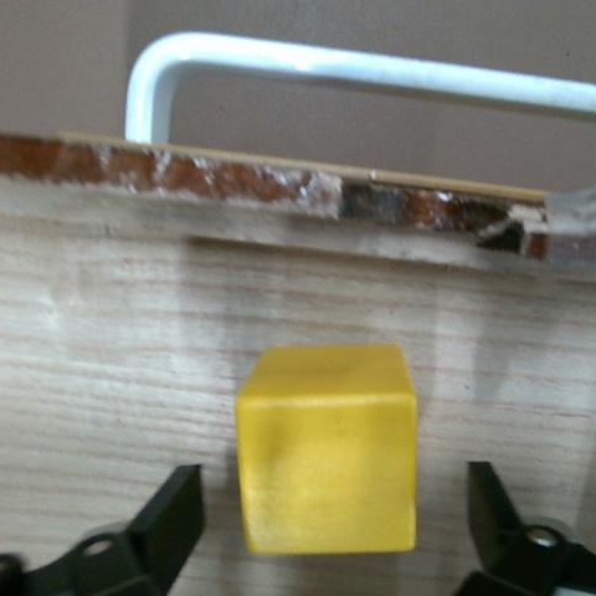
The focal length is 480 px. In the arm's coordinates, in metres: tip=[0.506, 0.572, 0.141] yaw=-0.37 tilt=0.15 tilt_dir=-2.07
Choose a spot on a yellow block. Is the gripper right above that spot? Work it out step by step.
Yellow block: at (329, 448)
Going straight down, the gripper lands at: (336, 474)
Error right in the image ≈ 0.002 m
Error up in the image ≈ 0.026 m
Image right, in the arm's axes = (cos(yaw), sin(yaw)) = (cos(-0.37), sin(-0.37)) = (0.932, -0.362)
Image up, in the arm's axes = (-sin(yaw), cos(yaw)) = (0.362, 0.932)
Move = error right × image right + error up × image up = 0.002 × (0.932, -0.362) + 0.026 × (0.362, 0.932) = (0.011, 0.024) m
New position = tip + move = (0.506, 0.572) + (0.011, 0.024) = (0.517, 0.596) m
Length of the move = √(0.011² + 0.024²) = 0.026 m
Lined up (within 0.02 m)? 0.026 ≥ 0.02, so no
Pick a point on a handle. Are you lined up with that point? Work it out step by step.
Handle: at (427, 77)
Going straight down, the gripper lands at: (336, 474)
Error right in the image ≈ 0.028 m
Error up in the image ≈ 0.124 m
Image right, in the arm's axes = (cos(yaw), sin(yaw)) = (cos(-0.37), sin(-0.37)) = (0.932, -0.362)
Image up, in the arm's axes = (-sin(yaw), cos(yaw)) = (0.362, 0.932)
Move = error right × image right + error up × image up = 0.028 × (0.932, -0.362) + 0.124 × (0.362, 0.932) = (0.071, 0.105) m
New position = tip + move = (0.506, 0.572) + (0.071, 0.105) = (0.577, 0.677) m
Length of the move = √(0.071² + 0.105²) = 0.127 m
Lined up (within 0.02 m)? 0.127 ≥ 0.02, so no
